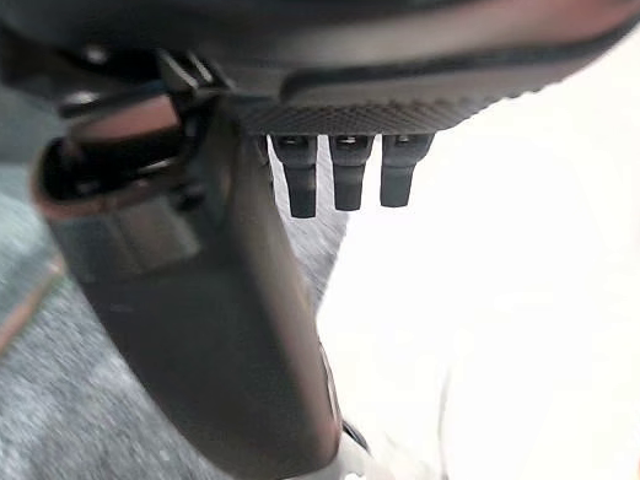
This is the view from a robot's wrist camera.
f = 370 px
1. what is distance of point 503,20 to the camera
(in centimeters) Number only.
4.3
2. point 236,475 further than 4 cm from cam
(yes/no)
yes
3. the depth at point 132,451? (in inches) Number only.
15.5
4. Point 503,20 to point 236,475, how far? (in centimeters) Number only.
10.4
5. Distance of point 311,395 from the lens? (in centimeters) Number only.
8.2
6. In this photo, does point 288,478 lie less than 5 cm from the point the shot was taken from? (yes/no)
no
